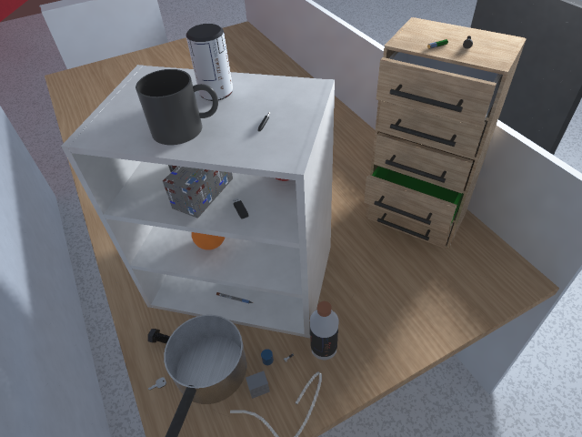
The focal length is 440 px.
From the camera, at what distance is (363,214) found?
4.354ft

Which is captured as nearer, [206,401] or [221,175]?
[221,175]

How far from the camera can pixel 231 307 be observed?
3.648ft

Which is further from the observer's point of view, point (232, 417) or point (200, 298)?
point (200, 298)

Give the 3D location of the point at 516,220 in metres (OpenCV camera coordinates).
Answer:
(0.597, 0.006, 1.163)

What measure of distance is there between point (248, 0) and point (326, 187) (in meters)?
1.64

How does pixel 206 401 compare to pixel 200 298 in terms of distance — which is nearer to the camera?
pixel 206 401

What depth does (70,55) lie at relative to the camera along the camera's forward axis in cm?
239.7

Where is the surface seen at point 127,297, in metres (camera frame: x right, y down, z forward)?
(-0.434, 0.209, 1.165)

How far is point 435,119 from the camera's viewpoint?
0.97 m

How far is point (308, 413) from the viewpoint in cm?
93.2

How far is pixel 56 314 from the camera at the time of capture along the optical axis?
1.54 metres

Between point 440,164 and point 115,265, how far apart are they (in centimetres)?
91.4

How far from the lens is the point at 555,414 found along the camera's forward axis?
1542mm

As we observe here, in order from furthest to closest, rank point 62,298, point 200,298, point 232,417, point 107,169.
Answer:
1. point 62,298
2. point 200,298
3. point 232,417
4. point 107,169

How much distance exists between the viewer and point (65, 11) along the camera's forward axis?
7.392 ft

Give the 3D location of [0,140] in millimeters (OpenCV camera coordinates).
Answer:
(-1174, -314, 1771)

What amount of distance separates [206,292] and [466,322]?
65.3 cm

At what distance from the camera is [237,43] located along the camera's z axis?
7.067 feet

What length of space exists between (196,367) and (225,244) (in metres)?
0.29

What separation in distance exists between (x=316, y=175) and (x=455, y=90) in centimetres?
33.5

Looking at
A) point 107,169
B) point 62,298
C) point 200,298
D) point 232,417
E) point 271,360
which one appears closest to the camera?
point 107,169

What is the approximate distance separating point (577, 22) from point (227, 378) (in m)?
1.54
